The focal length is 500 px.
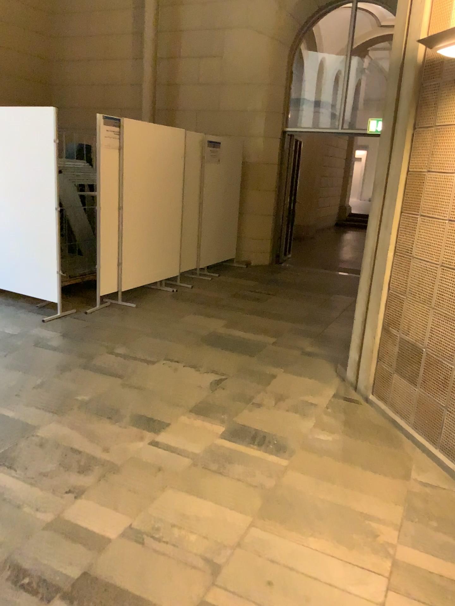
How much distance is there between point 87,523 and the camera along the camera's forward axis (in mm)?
2143

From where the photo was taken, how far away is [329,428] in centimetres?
312

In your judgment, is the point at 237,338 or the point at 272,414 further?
the point at 237,338

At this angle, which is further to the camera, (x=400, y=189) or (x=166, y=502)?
(x=400, y=189)

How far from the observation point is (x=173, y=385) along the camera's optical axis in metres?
3.54

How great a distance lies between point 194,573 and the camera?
76.5 inches

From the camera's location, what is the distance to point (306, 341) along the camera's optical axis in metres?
4.69

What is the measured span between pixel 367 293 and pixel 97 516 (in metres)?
2.28

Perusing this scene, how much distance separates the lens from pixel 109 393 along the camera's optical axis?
11.0 feet

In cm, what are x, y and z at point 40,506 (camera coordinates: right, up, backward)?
(-82, -92, -221)

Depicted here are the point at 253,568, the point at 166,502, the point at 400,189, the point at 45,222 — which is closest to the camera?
the point at 253,568

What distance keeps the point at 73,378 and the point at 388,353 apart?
2.17m

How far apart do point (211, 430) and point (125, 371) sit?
1015mm

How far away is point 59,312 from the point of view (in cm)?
491

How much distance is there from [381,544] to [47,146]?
4.10m

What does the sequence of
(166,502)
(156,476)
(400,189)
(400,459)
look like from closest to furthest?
(166,502)
(156,476)
(400,459)
(400,189)

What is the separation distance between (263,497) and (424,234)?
1.75m

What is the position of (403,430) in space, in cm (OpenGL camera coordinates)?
(109, -83, -311)

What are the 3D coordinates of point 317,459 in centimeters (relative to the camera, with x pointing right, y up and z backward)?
(50, -90, -277)

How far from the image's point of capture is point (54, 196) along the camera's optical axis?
4.66 m

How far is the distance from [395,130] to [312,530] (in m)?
2.40

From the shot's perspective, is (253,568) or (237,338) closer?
(253,568)

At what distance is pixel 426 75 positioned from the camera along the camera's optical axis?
2924mm
